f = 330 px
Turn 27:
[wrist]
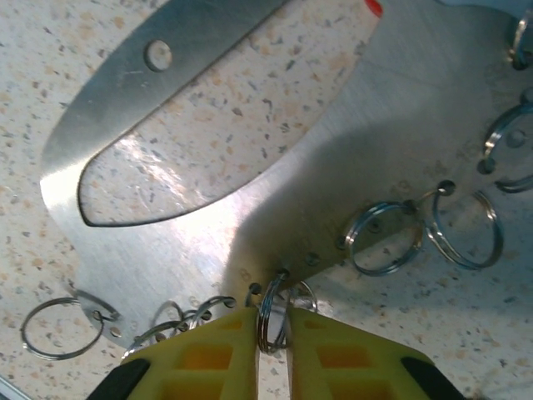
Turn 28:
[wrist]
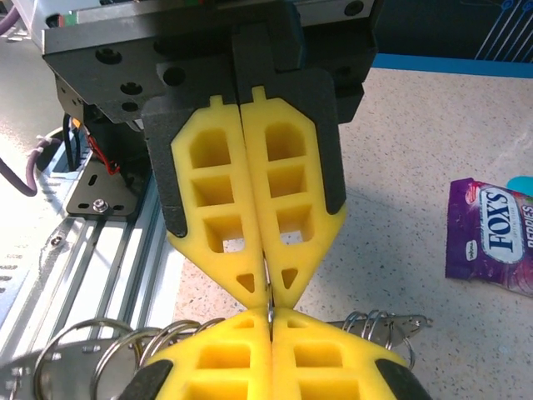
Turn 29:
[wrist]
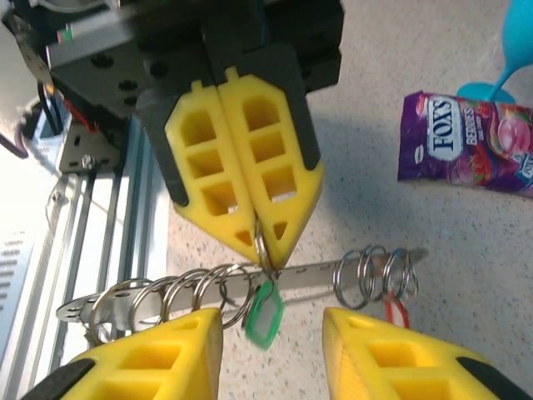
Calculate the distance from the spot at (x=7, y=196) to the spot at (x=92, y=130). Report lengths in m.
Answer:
Straight-line distance, the spot at (x=7, y=196) to the spot at (x=92, y=130): 0.115 m.
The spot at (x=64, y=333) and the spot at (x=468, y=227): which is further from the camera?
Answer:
Given the spot at (x=64, y=333) and the spot at (x=468, y=227), the farther one from the lens is the spot at (x=468, y=227).
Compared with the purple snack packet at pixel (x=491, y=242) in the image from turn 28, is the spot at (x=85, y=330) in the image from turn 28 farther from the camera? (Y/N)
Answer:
N
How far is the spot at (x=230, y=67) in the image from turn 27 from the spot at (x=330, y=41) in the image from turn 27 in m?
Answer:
The spot at (x=230, y=67) in the image from turn 27 and the spot at (x=330, y=41) in the image from turn 27 sit about 0.027 m from each other.
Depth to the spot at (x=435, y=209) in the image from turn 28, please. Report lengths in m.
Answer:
The estimated depth of the spot at (x=435, y=209) in the image from turn 28 from the camera is 0.367 m.
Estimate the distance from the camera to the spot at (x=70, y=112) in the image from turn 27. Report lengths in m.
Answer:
The spot at (x=70, y=112) in the image from turn 27 has a depth from the camera of 0.097 m.
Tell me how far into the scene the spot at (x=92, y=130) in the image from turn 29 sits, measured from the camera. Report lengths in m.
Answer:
As far as I can tell, the spot at (x=92, y=130) in the image from turn 29 is 0.383 m from the camera.
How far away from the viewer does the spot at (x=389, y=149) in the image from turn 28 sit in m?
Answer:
The range from the camera to the spot at (x=389, y=149) in the image from turn 28 is 0.427 m.
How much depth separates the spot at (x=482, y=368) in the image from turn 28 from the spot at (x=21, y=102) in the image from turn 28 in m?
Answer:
Relative to the spot at (x=482, y=368) in the image from turn 28, the spot at (x=21, y=102) in the image from turn 28 is further back by 0.178 m.
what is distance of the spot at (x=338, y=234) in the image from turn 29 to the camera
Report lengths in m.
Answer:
The scene depth at the spot at (x=338, y=234) in the image from turn 29 is 0.330 m.
